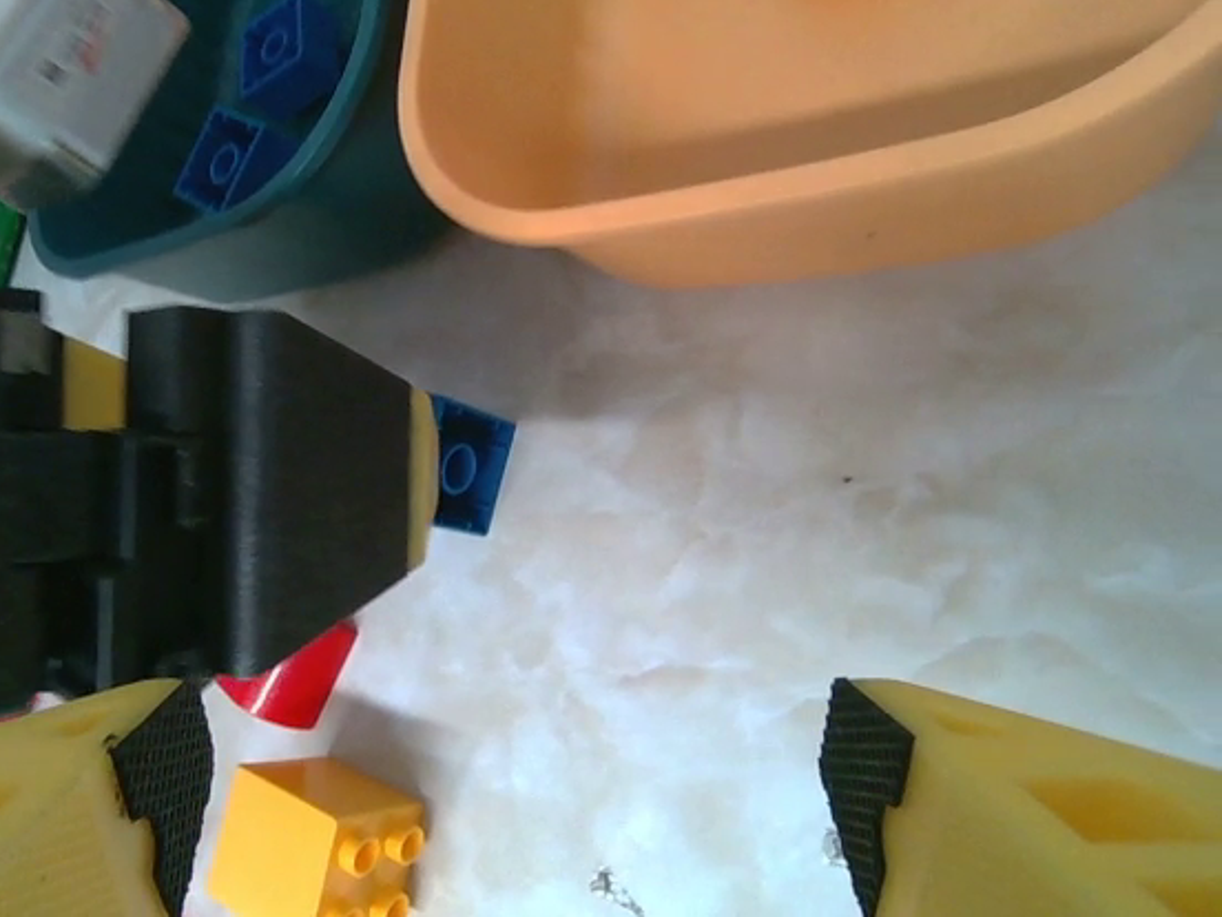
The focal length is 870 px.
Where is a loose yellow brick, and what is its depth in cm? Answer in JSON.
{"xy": [315, 840], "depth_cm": 20.1}
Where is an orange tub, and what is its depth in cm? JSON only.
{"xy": [736, 142], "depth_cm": 21.6}
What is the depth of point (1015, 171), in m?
0.129
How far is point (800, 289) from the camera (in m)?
0.201
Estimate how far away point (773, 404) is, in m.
0.198
